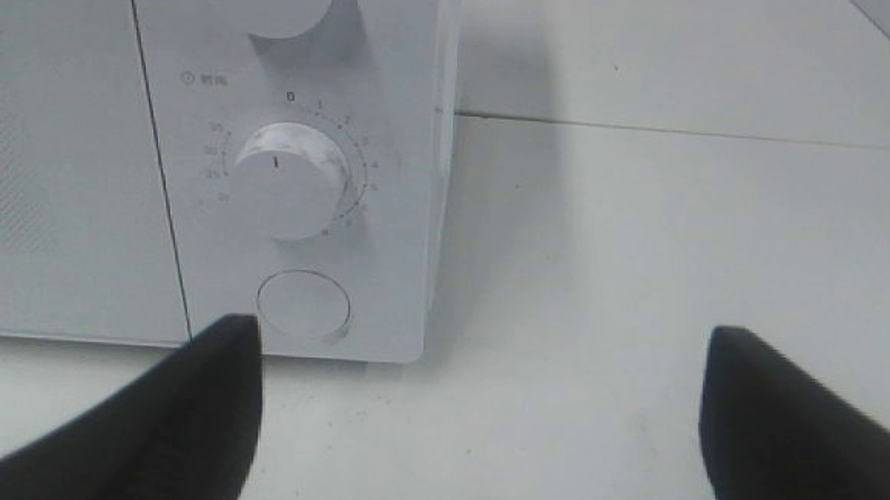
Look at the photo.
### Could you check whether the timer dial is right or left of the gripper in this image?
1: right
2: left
2

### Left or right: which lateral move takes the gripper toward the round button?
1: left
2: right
1

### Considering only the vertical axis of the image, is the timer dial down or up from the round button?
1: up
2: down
1

